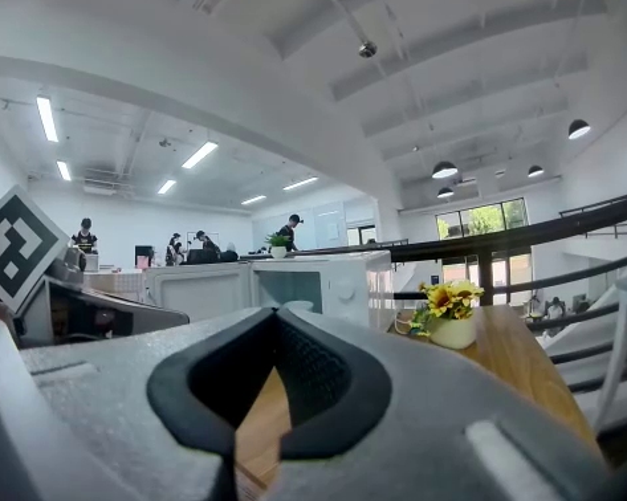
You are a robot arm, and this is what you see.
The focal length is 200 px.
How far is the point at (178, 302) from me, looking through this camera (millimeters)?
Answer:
506
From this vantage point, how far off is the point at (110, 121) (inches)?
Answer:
72.8
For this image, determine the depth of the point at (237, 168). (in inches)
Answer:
181.3
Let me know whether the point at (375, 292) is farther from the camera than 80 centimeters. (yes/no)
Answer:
no
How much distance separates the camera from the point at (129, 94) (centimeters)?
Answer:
76.2
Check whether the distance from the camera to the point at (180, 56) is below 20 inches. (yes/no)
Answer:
no
